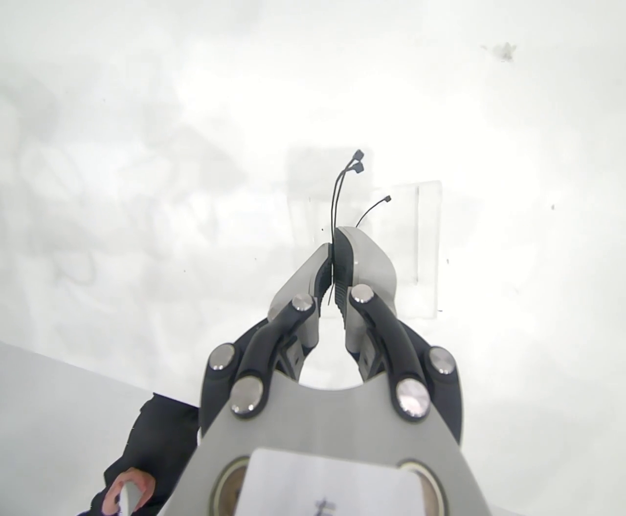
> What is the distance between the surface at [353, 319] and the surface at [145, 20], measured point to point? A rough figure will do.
Estimated: 25 cm.
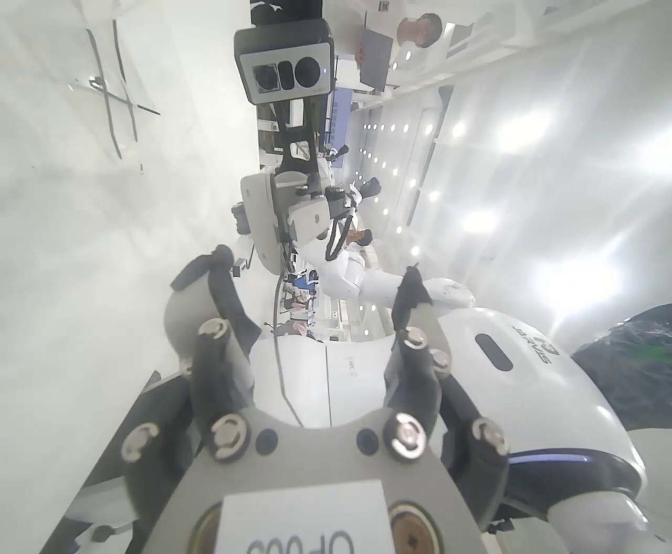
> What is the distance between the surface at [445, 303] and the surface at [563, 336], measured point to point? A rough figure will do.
Estimated: 431 cm.
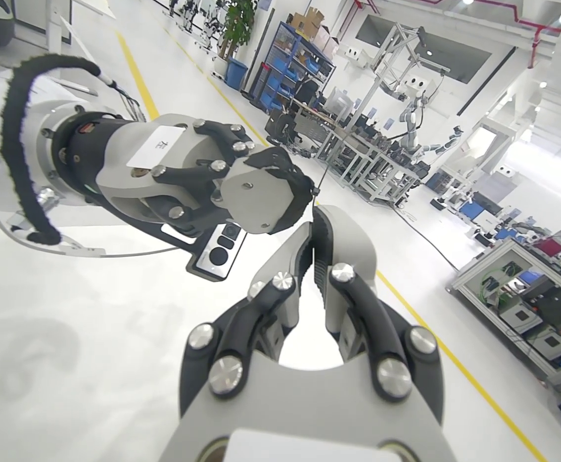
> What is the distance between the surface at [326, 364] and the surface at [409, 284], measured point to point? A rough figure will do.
Estimated: 231 cm.
